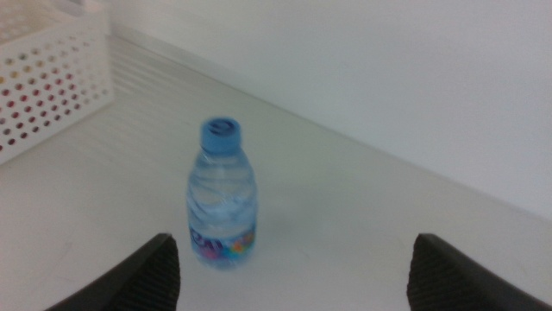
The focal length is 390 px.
After applying np.flipud to the image, which would appear lower, the blue cap @ <221, 134> or the bottle @ <221, 197>?
[A] the bottle
[B] the blue cap
=> [B]
The blue cap @ <221, 134> is smaller than the bottle @ <221, 197> in real life: false or true?
[A] false
[B] true
=> [B]
Which would take fewer copies to span the length of a table: the blue cap @ <221, 134> or the bottle @ <221, 197>?
[A] the bottle
[B] the blue cap
=> [A]
